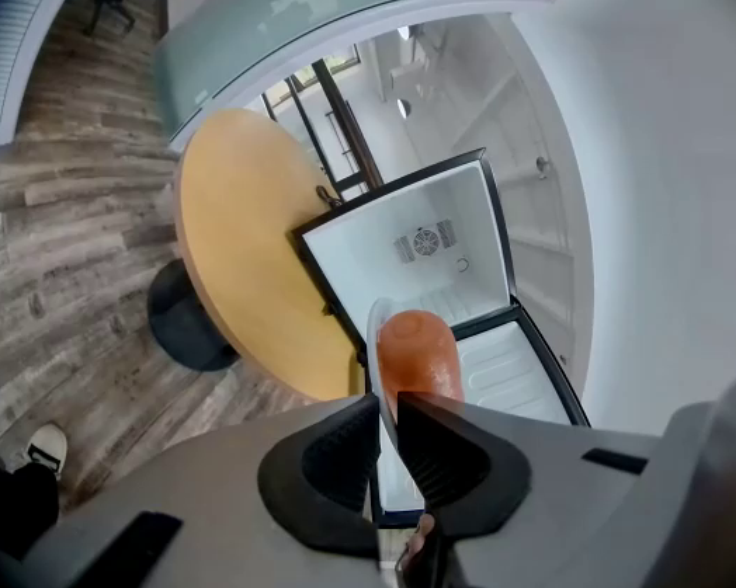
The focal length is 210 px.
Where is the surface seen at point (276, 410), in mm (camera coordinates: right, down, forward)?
(-517, 644, 1058)

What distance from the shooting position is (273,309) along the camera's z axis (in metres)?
0.373

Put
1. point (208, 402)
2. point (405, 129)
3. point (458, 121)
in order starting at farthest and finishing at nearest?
point (405, 129)
point (458, 121)
point (208, 402)

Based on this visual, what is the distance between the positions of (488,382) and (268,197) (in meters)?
0.657

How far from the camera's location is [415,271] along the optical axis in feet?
2.284

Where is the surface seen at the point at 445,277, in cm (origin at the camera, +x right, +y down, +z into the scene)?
(26.7, -5.8, 69.3)

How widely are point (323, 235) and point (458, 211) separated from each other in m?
0.411

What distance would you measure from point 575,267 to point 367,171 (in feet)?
9.343

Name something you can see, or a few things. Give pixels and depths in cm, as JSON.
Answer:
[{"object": "sausage", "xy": [420, 351], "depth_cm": 10.5}]

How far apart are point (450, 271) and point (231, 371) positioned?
3.500 ft

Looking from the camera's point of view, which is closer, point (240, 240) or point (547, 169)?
point (240, 240)

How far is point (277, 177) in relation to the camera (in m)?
0.523

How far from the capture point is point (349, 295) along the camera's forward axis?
0.576 metres

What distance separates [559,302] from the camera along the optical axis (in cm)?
242.3

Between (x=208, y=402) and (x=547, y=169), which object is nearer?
(x=208, y=402)

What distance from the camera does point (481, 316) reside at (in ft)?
1.676

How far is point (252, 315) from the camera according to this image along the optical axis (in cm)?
32.1

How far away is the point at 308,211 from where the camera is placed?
64.5cm
